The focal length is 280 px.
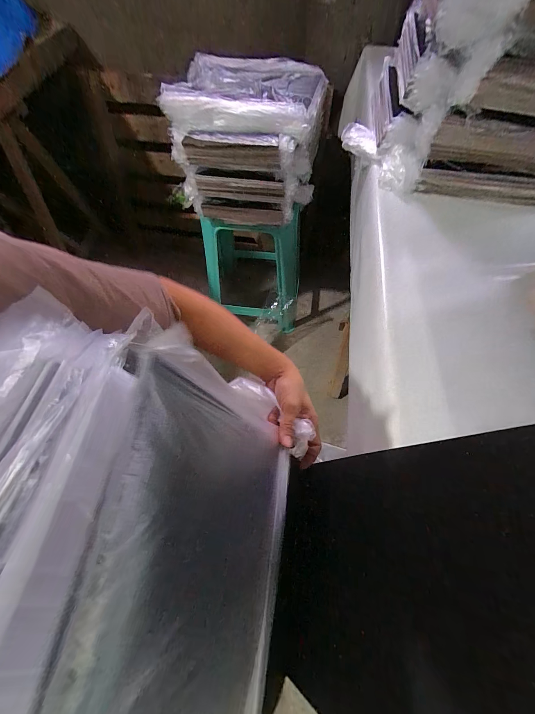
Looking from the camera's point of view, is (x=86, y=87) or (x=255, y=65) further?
(x=86, y=87)

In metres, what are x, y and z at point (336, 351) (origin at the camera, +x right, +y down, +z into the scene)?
(0.305, -0.023, 1.232)

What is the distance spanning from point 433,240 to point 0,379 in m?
0.61

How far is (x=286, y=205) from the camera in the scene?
79.3 cm

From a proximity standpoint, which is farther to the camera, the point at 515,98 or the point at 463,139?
the point at 463,139

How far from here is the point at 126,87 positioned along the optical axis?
0.98 metres

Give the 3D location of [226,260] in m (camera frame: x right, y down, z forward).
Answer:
(-0.221, -0.523, 1.501)

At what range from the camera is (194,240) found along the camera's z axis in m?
1.47

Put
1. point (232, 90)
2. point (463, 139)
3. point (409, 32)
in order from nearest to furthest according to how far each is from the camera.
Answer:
point (463, 139) → point (409, 32) → point (232, 90)

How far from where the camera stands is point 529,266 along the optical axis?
0.46 metres

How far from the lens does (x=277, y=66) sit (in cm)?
74.6

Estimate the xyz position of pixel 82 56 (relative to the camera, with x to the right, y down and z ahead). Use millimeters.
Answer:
(-634, -1026, 947)

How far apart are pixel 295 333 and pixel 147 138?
102.1 centimetres

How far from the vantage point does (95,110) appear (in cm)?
103.0

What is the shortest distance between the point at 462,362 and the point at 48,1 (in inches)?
59.86

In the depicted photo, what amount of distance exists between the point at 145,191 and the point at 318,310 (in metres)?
1.00

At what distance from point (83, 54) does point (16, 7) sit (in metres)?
0.19

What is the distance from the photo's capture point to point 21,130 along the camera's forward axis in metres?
0.94

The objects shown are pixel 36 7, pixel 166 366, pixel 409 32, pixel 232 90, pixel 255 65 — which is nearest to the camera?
pixel 166 366

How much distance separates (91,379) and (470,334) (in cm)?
49.9

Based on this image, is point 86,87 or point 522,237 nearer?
point 522,237

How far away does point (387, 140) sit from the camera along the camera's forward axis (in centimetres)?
54.9

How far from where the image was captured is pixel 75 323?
18.7 centimetres
